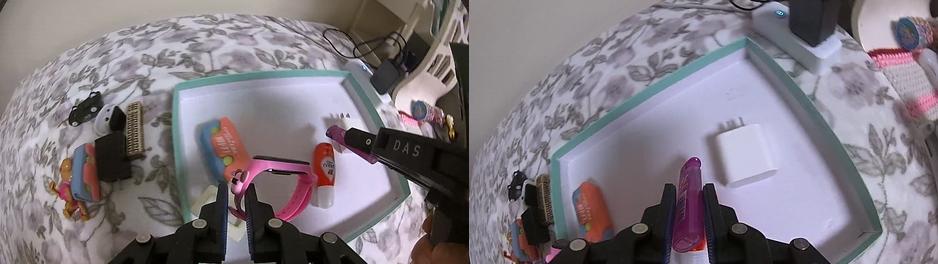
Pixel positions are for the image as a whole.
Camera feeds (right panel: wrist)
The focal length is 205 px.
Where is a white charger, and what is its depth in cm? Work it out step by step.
Location: (743, 165)
Edge pixels: (721, 162), (771, 148)
Size in the image = √((771 - 721)² + (162 - 148)²) = 52 px
Actual size ≈ 4.0 cm
Depth = focal length × actual size / size in the image = 205 × 4.0 / 52 = 15.8 cm
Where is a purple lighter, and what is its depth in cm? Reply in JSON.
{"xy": [687, 201], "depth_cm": 11.2}
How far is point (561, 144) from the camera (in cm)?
26.8
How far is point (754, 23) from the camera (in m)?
0.22
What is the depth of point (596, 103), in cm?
28.4
